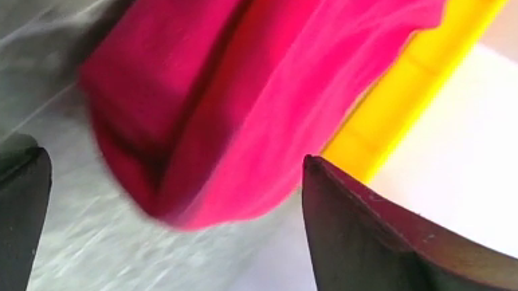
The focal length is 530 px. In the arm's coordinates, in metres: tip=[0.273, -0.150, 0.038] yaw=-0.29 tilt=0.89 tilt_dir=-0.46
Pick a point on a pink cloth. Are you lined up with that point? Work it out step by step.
Pink cloth: pixel (226, 78)
Where the gripper would land if it went straight down: (98, 106)
Gap right in the image ≈ 0.019 m
Gap up in the image ≈ 0.023 m
Image right, in the arm's axes = (cos(yaw), sin(yaw)) = (cos(-0.29), sin(-0.29)) = (0.958, -0.286)
Image up, in the arm's axes = (-sin(yaw), cos(yaw)) = (0.286, 0.958)
Move = gap right × image right + gap up × image up = 0.019 × (0.958, -0.286) + 0.023 × (0.286, 0.958) = (0.025, 0.017) m
New position = tip + move = (0.273, -0.150) + (0.025, 0.017) = (0.298, -0.133) m
Distance to move = √(0.025² + 0.017²) = 0.030 m
Lined up (within 0.02 m)? 0.030 ≥ 0.02, so no
